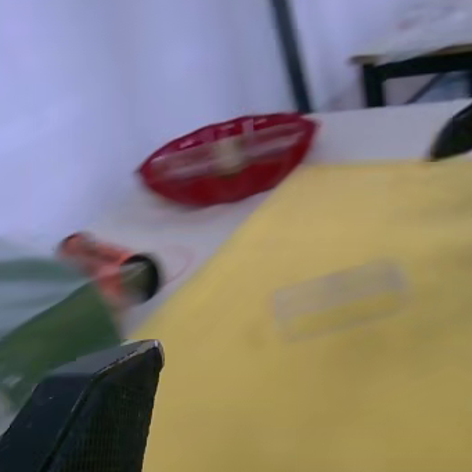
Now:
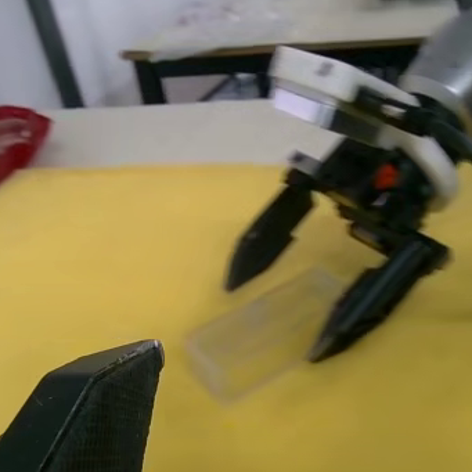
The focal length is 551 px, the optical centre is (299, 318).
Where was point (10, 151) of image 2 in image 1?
[290, 150]
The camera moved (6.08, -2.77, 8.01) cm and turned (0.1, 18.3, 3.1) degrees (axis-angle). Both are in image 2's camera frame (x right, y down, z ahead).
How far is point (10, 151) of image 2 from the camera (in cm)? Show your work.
In image 1: (290, 150)
Lens distortion: too large to triangulate
Estimated depth ~ 54.7 cm
